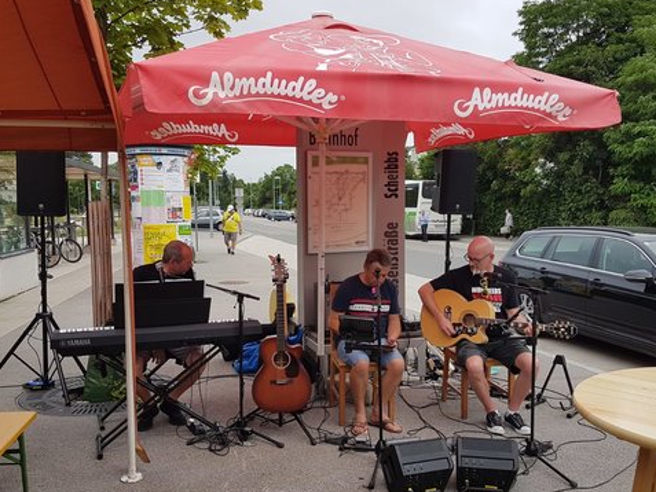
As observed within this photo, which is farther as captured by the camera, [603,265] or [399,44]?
[603,265]

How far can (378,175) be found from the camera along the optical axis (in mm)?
6248

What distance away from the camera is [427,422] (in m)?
4.95

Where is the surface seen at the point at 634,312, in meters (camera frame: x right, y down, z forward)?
(3.36, 0.73, 6.60)

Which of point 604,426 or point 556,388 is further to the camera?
point 556,388

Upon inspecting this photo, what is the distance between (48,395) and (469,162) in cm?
457

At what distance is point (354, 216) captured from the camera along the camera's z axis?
20.1ft

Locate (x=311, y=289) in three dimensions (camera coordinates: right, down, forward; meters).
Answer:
(-0.16, 0.42, 5.98)

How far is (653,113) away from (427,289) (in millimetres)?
19090

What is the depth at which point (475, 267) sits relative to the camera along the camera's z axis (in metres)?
5.23

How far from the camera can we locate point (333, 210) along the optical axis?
6.00m

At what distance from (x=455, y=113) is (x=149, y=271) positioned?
2.95 metres

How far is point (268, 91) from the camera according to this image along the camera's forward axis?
3.47m

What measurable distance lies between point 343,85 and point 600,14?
85.7 feet

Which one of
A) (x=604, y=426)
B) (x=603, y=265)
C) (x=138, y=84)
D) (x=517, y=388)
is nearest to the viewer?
(x=604, y=426)

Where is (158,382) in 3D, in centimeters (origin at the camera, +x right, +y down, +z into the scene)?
(-145, 118, 528)

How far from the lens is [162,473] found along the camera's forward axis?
3.99m

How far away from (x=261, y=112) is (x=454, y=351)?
9.09ft

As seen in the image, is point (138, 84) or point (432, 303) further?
point (432, 303)

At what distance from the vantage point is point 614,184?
74.2ft

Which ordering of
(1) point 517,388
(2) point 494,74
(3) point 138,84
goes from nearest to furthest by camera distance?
(3) point 138,84
(2) point 494,74
(1) point 517,388

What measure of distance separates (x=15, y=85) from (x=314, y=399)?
3454mm

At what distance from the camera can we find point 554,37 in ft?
88.8
